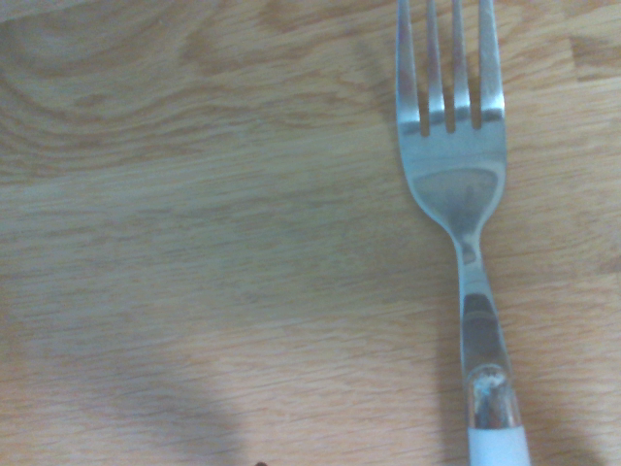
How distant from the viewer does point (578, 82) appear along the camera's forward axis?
0.15m

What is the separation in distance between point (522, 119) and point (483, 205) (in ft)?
0.09

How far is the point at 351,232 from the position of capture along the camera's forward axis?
0.16 m

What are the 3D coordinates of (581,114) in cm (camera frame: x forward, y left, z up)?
(15.3, -6.9, 2.9)

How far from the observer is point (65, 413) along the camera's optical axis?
163 mm

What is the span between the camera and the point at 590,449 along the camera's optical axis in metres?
0.14

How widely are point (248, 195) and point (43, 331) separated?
0.07 meters

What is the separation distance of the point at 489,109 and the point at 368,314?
2.43 inches

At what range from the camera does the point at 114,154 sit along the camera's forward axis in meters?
0.17

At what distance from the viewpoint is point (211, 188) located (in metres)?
0.16

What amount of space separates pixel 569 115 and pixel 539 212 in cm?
2.6

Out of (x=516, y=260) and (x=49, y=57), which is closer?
(x=516, y=260)

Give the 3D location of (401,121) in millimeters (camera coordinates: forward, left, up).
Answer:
(155, -24, 28)

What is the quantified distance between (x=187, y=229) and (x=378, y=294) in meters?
0.06

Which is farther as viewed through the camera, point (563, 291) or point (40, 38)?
point (40, 38)

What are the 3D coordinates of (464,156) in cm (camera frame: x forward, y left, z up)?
(15.1, -3.9, 1.8)

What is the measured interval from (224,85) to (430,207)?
0.07 meters

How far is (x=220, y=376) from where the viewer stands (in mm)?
159

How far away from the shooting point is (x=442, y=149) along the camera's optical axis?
15.2 centimetres

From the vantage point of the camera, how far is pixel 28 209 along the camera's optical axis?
0.17 m
